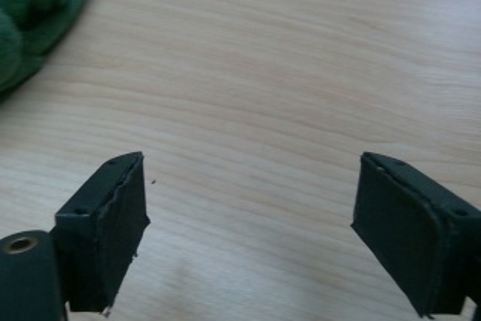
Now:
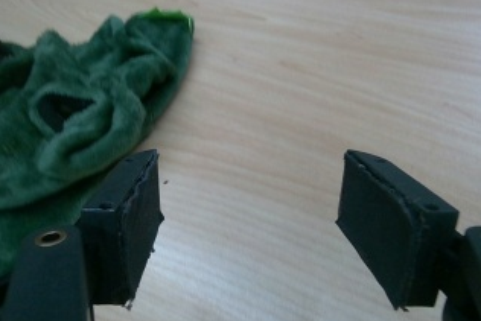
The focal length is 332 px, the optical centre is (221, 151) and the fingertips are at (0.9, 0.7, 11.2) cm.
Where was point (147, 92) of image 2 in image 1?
[26, 16]
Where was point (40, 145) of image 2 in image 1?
out of view
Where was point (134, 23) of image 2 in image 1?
out of view
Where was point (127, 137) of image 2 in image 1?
out of view
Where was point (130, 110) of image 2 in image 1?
out of view
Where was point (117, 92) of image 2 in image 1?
out of view
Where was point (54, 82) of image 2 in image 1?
out of view
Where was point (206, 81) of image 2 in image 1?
[106, 13]
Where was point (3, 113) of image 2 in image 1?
out of view
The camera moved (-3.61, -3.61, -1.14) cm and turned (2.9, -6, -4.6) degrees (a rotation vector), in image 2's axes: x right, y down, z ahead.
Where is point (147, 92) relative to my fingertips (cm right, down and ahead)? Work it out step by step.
In image 1: (26, 16)
Lens distortion: small
With the camera's turn undone = (26, 16) rotated by (-2.9, 6, 4.6) degrees = (83, 29)
Parallax in x = 83 − 147 = -64 px
Pixels from centre = 83 − 221 = -138 px
Depth = (focal length × move right − pixels from centre × move ahead) ÷ parallax = (332 × (-3.61) − (-138) × (-1.14)) ÷ (-64) = (-1198.52 − 157.32) ÷ (-64) = -1355.84 ÷ (-64) = 21.2 cm
Right of the camera = (x − centre x) × depth ÷ focal length = (147 − 221) × 21.2 ÷ 332 = -4.7 cm
Down from the camera = (y − centre y) × depth ÷ focal length = (92 − 151) × 21.2 ÷ 332 = -3.8 cm
From the fingertips = (right, down, depth) − fingertips = (-4.7, -3.8, 21.2) − (0.9, 0.7, 11.2) = (-5.6, -4.5, 10.0) cm
Between the fingers? no
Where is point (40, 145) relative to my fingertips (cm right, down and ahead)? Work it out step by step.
In image 1: out of view, so can't triangulate
Depth by eye ≈ 18.8 cm
Right of the camera = (x − centre x) × depth ÷ focal length = (40 − 221) × 18.8 ÷ 332 = -10.2 cm
Down from the camera = (y − centre y) × depth ÷ focal length = (145 − 151) × 18.8 ÷ 332 = -0.3 cm
From the fingertips = (right, down, depth) − fingertips = (-10.2, -0.3, 18.8) − (0.9, 0.7, 11.2) = (-11.1, -1.0, 7.6) cm
Between the fingers? no
